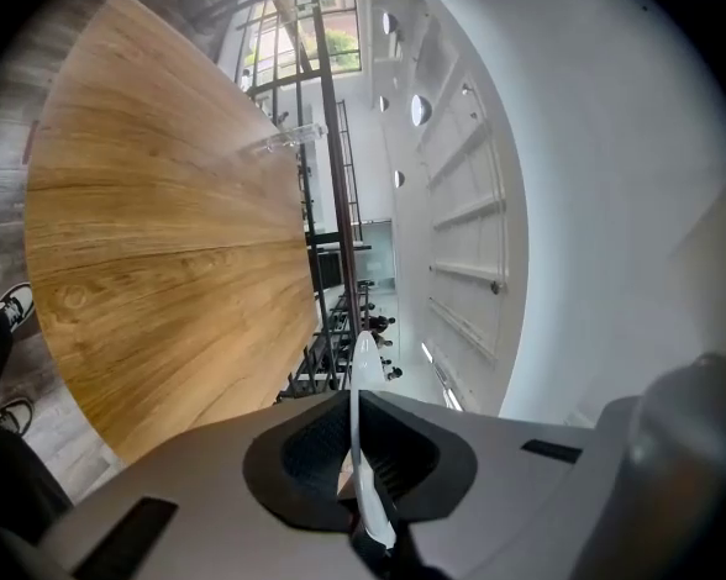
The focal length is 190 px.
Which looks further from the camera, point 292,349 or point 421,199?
point 421,199

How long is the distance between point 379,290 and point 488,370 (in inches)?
153.21

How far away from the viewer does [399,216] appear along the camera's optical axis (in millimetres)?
5003

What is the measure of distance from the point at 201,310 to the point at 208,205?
19.2 cm

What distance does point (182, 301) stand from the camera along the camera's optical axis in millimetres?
209

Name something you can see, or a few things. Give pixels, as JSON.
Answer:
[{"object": "plate", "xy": [367, 365]}, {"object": "table", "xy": [161, 232]}]

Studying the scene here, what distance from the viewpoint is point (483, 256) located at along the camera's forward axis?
124.93 inches

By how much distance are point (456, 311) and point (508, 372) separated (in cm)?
326.6

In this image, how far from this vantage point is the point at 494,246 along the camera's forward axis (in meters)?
2.792

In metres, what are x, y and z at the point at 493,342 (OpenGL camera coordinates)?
(2.181, -0.855, -2.711)

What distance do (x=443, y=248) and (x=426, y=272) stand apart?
89.0 cm

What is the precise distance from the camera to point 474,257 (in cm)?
346.5

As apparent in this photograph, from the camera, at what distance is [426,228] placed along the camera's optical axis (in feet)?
16.198

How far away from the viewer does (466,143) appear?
2706mm

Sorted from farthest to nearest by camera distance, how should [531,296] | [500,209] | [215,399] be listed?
[500,209] > [531,296] > [215,399]

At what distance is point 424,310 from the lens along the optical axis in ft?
18.208

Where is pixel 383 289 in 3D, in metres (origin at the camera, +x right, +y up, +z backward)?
(0.654, 0.022, -5.976)

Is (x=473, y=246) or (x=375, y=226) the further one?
(x=375, y=226)
